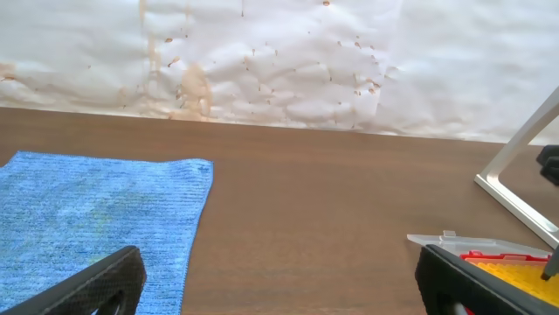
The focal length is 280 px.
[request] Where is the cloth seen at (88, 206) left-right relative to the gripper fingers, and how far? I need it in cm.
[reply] Roughly 23.7 centimeters left.
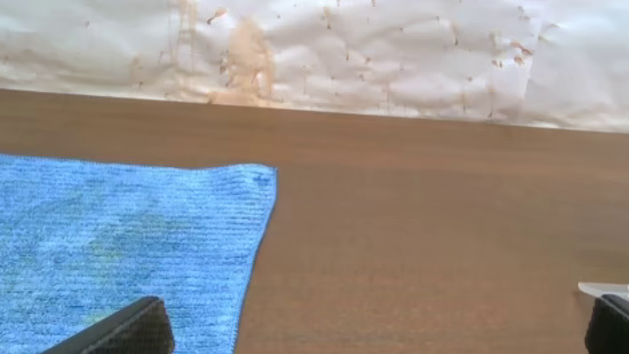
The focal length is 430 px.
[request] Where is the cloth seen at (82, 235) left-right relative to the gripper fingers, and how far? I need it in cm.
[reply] Roughly 24.0 centimeters left.
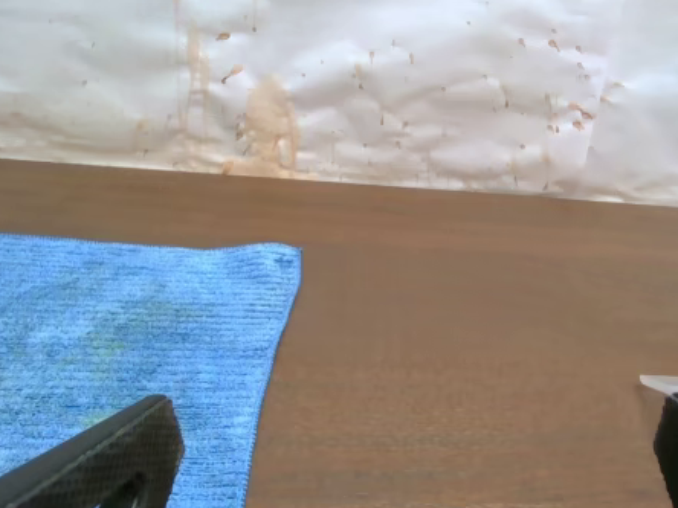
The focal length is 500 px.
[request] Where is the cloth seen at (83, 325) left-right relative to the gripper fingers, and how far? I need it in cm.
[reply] Roughly 23.7 centimeters left.
